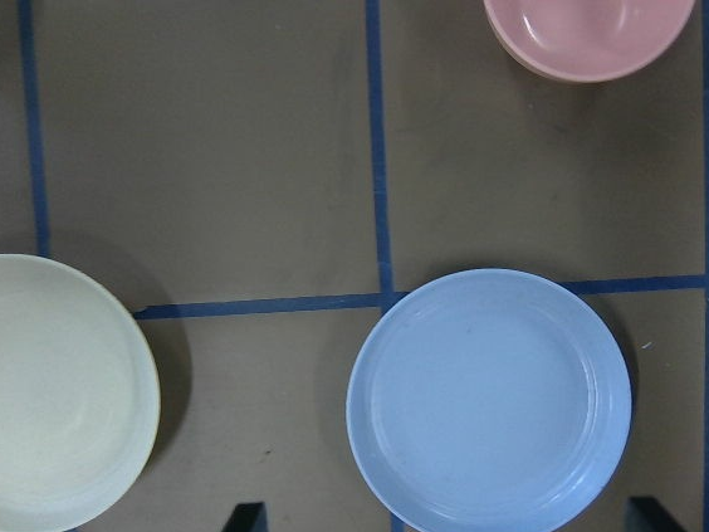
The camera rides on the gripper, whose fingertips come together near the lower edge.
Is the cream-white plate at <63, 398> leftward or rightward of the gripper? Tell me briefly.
Left for the cream-white plate at <63, 398>.

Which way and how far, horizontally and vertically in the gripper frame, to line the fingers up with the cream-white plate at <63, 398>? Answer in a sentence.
Shift 257 mm to the left and 42 mm down.

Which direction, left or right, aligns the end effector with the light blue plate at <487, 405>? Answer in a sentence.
I'd say right.

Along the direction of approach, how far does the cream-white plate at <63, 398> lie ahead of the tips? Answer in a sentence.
It's 261 mm.

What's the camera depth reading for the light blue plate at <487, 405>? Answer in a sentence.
It's roughly 432 mm from the lens.

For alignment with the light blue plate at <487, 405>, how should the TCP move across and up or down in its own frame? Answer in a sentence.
The alignment correction needed for the light blue plate at <487, 405> in the gripper frame is 53 mm to the right and 49 mm down.

